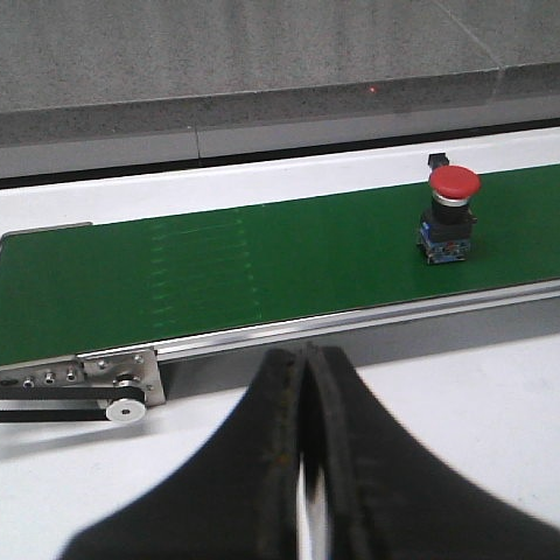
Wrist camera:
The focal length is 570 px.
Is the red button @ column 454, row 181 small enough across to fit between gripper fingers set to 2 cm? Reply YES or NO.
Answer:
NO
In the frame, is the green conveyor belt @ column 88, row 288 to the right or to the left of the red button @ column 454, row 181?
Answer:
left
Assuming the red button @ column 454, row 181 stays put, should the green conveyor belt @ column 88, row 288 be carried down or up in the picture to reach it?
Answer:
up
